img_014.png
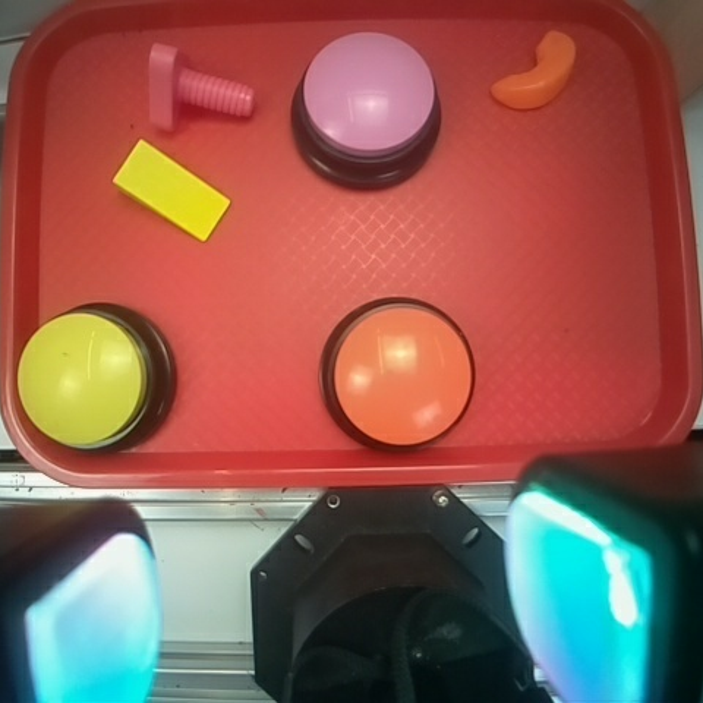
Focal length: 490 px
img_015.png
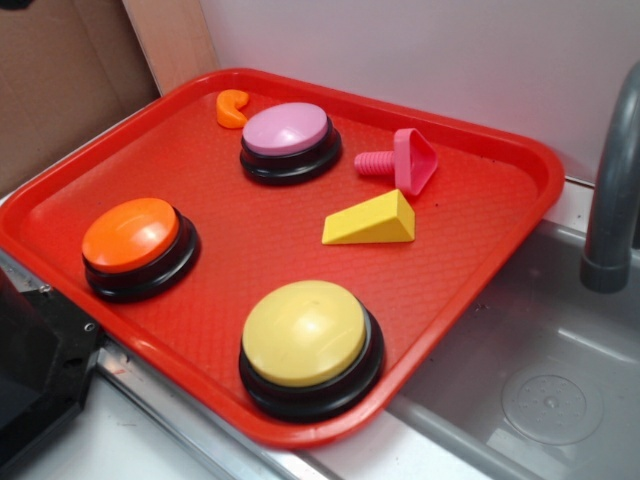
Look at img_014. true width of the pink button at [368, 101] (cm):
7.1
